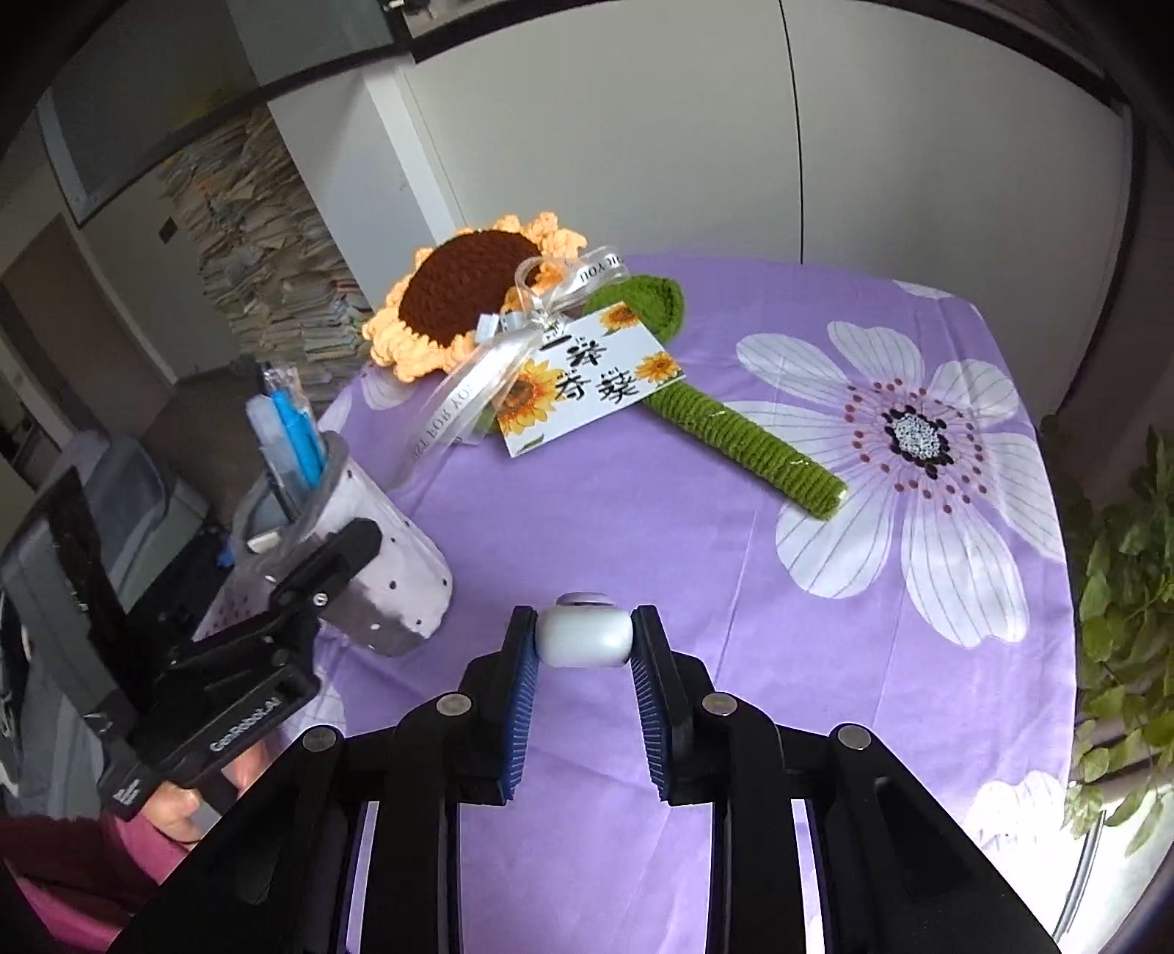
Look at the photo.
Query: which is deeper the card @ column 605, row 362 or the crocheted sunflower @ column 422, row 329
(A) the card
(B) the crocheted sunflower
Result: (B) the crocheted sunflower
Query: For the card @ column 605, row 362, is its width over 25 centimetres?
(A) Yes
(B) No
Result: (B) No
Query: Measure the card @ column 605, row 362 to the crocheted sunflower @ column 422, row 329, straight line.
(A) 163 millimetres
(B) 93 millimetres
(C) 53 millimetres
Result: (A) 163 millimetres
